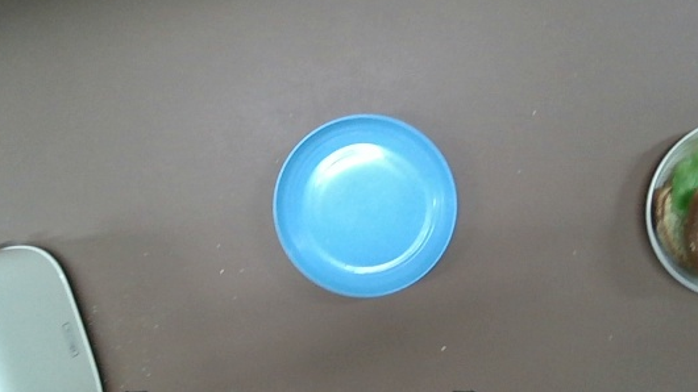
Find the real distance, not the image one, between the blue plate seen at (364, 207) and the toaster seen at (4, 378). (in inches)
Around 14.9 in.
